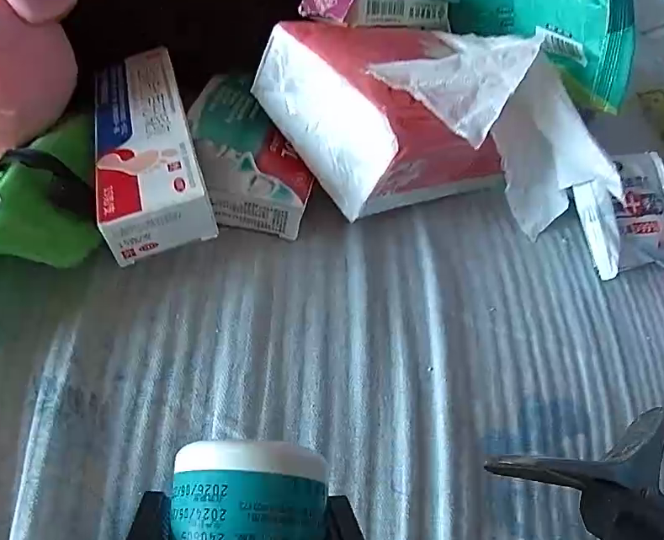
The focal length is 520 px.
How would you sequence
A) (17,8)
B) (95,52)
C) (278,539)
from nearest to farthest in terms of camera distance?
(278,539)
(17,8)
(95,52)

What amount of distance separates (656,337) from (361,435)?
0.189 metres

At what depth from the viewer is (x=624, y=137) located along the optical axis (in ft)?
1.230

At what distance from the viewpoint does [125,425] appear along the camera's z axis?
165mm

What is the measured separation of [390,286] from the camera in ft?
0.741

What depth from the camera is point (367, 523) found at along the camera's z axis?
16.3cm

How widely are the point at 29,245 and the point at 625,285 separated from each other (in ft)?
0.985

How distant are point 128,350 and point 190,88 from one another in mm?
149

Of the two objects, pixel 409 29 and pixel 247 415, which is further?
pixel 409 29

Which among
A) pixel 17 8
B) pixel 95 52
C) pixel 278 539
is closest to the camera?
pixel 278 539

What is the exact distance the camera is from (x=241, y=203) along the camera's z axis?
0.220 m

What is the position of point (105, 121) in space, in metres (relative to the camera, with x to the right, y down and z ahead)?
(-0.097, -0.070, 0.210)

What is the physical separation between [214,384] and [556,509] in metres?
0.147

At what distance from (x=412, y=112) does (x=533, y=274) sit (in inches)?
4.10

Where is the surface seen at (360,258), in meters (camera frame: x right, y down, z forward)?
(0.013, -0.005, 0.232)

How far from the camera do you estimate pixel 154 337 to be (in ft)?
0.618

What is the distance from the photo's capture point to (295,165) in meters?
0.236

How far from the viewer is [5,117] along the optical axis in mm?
184

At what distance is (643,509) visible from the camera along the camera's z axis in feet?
0.418

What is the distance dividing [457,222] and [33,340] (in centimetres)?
20.4

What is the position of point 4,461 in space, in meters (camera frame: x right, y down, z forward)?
(-0.113, 0.064, 0.144)

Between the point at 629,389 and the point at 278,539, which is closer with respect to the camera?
the point at 278,539
